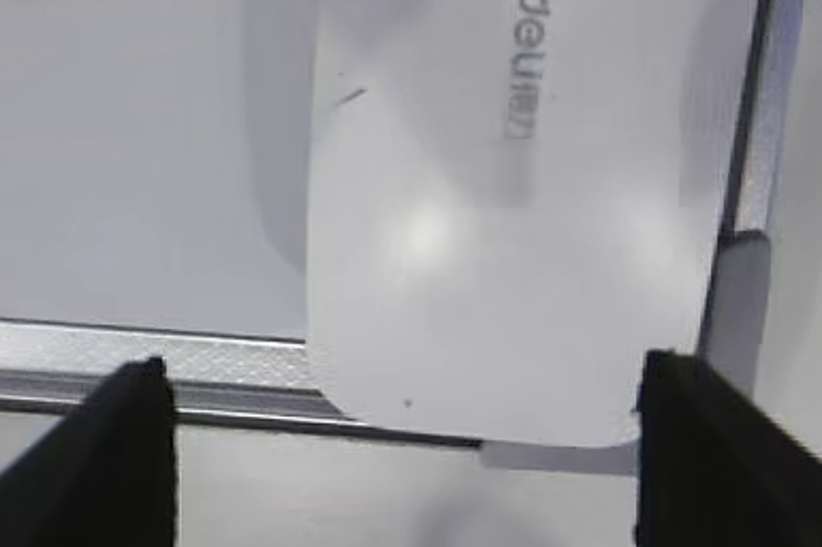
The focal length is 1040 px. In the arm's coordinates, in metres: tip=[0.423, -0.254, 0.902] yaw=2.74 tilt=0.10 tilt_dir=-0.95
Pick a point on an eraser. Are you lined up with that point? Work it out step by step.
Eraser: at (513, 133)
Where the gripper would land: (418, 255)
Offset right in the image ≈ 0.014 m
Offset up in the image ≈ 0.020 m
Image right, in the arm's axes = (cos(yaw), sin(yaw)) = (cos(2.74), sin(2.74)) = (-0.920, 0.391)
Image up, in the arm's axes = (-sin(yaw), cos(yaw)) = (-0.391, -0.920)
Move = offset right × image right + offset up × image up = 0.014 × (-0.920, 0.391) + 0.020 × (-0.391, -0.920) = (-0.021, -0.013) m
Target = tip + move = (0.423, -0.254) + (-0.021, -0.013) = (0.402, -0.267) m
Length of the move = √((-0.021)² + (-0.013)²) = 0.025 m
Lined up (within 0.02 m)? 0.025 ≥ 0.02, so no
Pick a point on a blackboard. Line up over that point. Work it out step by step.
Blackboard: at (20, 48)
Where the gripper would land: (418, 255)
Offset right in the image ≈ -0.075 m
Offset up in the image ≈ 0.023 m
Image right, in the arm's axes = (cos(yaw), sin(yaw)) = (cos(2.74), sin(2.74)) = (-0.920, 0.391)
Image up, in the arm's axes = (-sin(yaw), cos(yaw)) = (-0.391, -0.920)
Move = offset right × image right + offset up × image up = -0.075 × (-0.920, 0.391) + 0.023 × (-0.391, -0.920) = (0.060, -0.050) m
Target = tip + move = (0.423, -0.254) + (0.060, -0.050) = (0.483, -0.304) m
Length of the move = √(0.060² + (-0.050)²) = 0.078 m
Lined up already (within 0.02 m)? 0.078 ≥ 0.02, so no
